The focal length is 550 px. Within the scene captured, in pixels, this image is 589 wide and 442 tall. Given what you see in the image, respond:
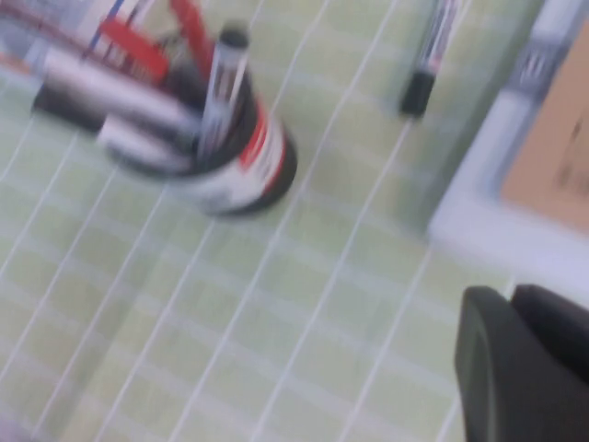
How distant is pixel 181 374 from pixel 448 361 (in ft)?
0.548

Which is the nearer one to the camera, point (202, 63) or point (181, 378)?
point (202, 63)

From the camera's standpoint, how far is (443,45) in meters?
0.363

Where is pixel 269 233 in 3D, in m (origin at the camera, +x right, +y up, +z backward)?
(-0.012, -0.004, -0.370)

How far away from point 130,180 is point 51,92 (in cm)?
14.1

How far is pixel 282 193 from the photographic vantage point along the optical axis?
1.203ft

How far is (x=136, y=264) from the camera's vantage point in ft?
1.289

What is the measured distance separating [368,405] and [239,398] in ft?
0.263

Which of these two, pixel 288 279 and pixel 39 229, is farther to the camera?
pixel 39 229

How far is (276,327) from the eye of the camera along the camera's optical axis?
35.1 cm

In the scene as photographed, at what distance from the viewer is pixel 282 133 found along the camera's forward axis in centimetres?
35.6

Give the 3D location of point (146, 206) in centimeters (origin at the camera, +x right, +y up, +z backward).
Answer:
(-10.2, 1.5, -40.3)

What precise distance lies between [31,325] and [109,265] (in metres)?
0.073

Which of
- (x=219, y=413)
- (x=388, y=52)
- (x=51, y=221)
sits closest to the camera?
(x=219, y=413)

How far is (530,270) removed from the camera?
0.297 m

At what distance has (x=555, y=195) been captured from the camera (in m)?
0.296

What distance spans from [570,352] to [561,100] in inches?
10.16

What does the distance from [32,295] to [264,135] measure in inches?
8.72

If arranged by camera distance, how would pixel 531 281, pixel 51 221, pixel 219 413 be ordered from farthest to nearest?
pixel 51 221 > pixel 219 413 > pixel 531 281

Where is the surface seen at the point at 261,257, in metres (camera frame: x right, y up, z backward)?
(-0.017, -0.020, -0.367)

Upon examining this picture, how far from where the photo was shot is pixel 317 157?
1.227ft

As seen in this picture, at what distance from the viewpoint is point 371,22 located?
0.390 metres

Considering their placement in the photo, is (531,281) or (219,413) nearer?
(531,281)
